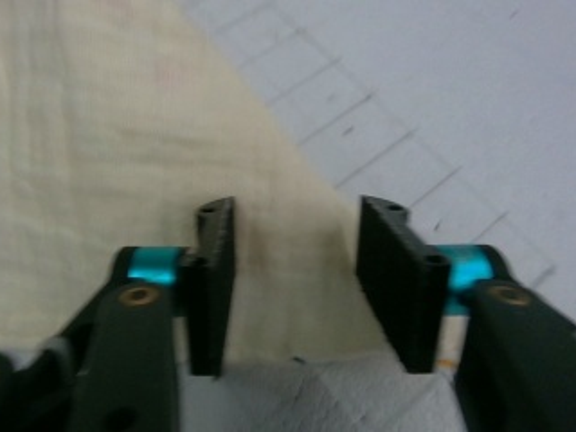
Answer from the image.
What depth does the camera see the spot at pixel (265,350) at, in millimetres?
That's 107 millimetres.
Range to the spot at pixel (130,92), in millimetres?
132 millimetres or so.
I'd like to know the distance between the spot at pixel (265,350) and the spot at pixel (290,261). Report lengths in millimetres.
It comes to 25 millimetres.
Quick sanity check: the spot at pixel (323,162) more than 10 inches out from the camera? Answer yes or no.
no
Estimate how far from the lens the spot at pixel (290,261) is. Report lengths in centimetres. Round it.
About 11 centimetres.
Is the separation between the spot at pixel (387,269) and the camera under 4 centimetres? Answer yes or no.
no
